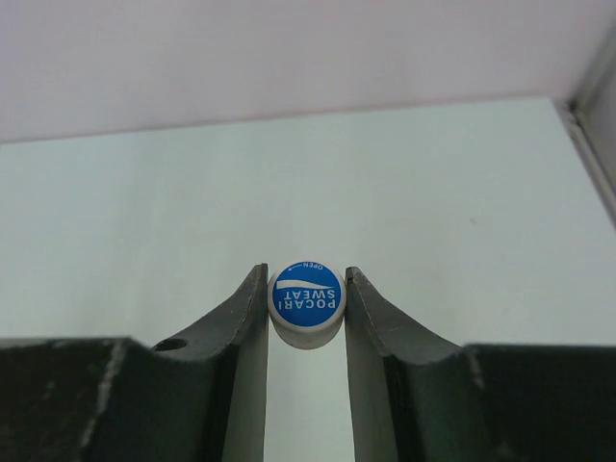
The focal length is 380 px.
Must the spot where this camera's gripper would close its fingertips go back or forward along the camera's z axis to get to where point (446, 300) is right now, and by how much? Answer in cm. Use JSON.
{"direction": "forward", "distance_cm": 30.5}

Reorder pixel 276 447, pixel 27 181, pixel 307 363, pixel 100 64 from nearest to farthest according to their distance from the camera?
pixel 276 447 → pixel 307 363 → pixel 100 64 → pixel 27 181

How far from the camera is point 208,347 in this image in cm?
7.4

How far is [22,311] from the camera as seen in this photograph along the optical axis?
1.679 ft

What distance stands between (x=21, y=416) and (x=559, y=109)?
76.8cm

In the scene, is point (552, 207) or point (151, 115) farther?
point (151, 115)

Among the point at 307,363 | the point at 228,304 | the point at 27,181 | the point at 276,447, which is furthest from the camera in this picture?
the point at 27,181

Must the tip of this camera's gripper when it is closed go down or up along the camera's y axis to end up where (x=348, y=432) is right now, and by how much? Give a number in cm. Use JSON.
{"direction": "down", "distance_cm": 19.2}

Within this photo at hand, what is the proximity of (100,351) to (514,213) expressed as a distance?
55.9 cm

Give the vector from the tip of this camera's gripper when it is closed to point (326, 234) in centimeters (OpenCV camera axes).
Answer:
(2.1, -1.6, 37.4)

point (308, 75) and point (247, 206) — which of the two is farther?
point (308, 75)

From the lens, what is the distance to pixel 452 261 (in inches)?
18.92

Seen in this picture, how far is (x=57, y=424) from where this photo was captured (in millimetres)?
30

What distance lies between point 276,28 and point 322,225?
0.982 feet

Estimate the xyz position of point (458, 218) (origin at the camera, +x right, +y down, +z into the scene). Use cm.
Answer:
(19.9, -2.0, 51.2)

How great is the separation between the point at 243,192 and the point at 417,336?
0.523m

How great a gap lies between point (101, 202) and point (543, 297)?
648mm

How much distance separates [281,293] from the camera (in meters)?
0.126

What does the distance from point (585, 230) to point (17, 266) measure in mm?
797

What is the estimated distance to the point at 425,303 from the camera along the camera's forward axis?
455mm

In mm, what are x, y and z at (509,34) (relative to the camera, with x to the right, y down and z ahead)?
(299, -302, 563)

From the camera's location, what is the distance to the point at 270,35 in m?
0.559

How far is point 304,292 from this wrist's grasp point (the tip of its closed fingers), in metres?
0.024

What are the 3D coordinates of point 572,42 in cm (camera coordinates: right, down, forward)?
(40.2, -29.5, 57.5)

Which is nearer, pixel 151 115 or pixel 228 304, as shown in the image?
pixel 228 304

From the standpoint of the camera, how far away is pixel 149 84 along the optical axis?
0.624 metres

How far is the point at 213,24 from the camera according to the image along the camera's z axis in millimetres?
545
